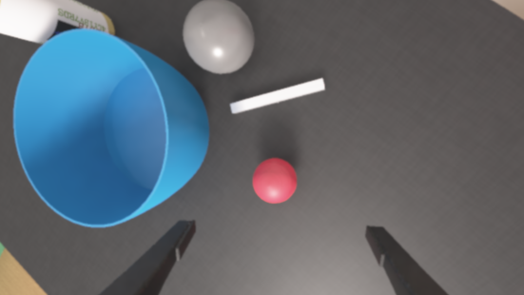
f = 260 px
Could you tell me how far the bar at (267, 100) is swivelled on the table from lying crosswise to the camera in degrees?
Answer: 13°
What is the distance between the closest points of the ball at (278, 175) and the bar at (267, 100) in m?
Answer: 0.056 m
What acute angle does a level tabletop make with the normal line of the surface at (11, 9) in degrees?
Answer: 0°
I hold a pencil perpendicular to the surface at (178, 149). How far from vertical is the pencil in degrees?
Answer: 88°
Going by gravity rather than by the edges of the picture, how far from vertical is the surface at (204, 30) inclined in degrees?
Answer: 80°
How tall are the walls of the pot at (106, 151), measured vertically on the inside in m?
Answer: 0.083 m
